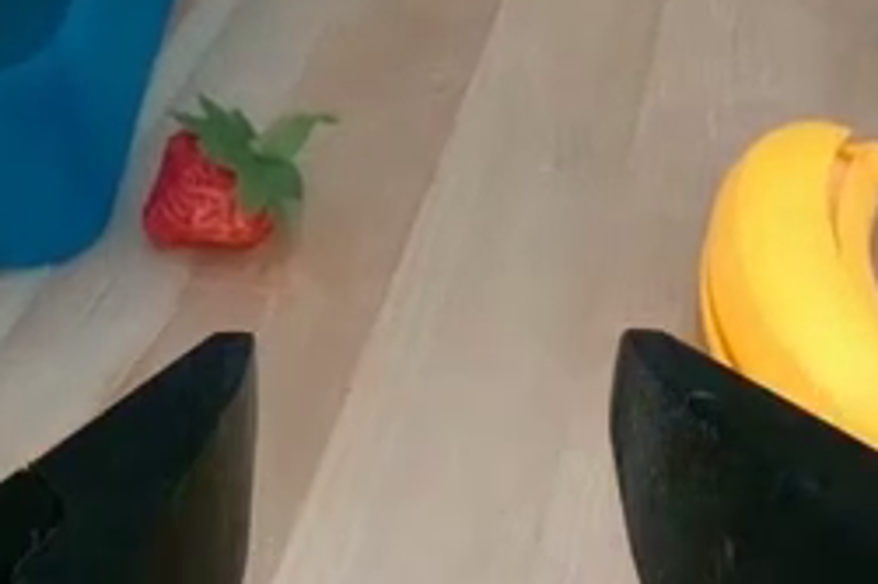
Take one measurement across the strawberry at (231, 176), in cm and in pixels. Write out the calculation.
Actual size ~ 3.3 cm
Opposite edges: (166, 154), (298, 200)
Size in pixels = sqrt((298 - 166)**2 + (200 - 154)**2) = 140 px
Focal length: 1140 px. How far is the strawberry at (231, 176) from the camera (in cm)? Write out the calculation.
Depth = focal length * actual size / size in pixels = 1140 * 3.3 / 140 = 26.9 cm
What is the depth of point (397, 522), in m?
0.219
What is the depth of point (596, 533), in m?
0.215
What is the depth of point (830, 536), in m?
0.067
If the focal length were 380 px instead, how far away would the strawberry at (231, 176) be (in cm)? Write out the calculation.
Depth = focal length * actual size / size in pixels = 380 * 3.3 / 140 = 9.0 cm
